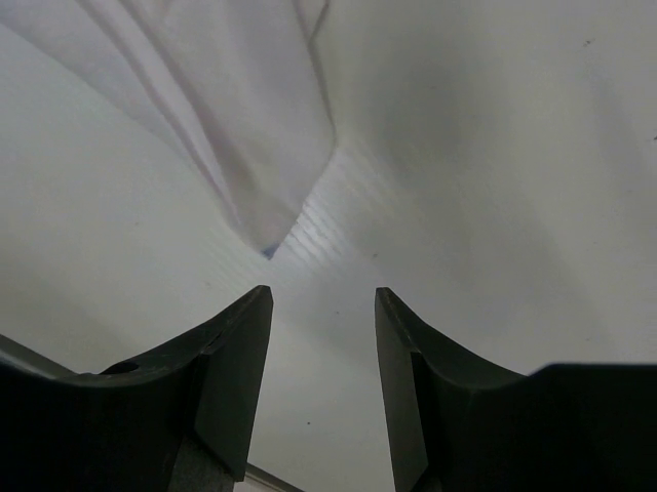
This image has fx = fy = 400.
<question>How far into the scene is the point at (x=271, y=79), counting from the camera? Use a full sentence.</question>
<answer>Relative to the camera, the point at (x=271, y=79) sits at a depth of 15.3 centimetres.</answer>
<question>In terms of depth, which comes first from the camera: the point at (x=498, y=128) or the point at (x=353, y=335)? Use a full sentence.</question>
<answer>Of the point at (x=498, y=128) and the point at (x=353, y=335), the one in front from the camera's view is the point at (x=498, y=128).</answer>
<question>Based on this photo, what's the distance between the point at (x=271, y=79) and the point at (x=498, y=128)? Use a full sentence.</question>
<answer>The point at (x=271, y=79) and the point at (x=498, y=128) sit about 9.4 centimetres from each other.</answer>
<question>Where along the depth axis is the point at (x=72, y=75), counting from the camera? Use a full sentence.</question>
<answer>The photo places the point at (x=72, y=75) at a depth of 15.0 centimetres.</answer>
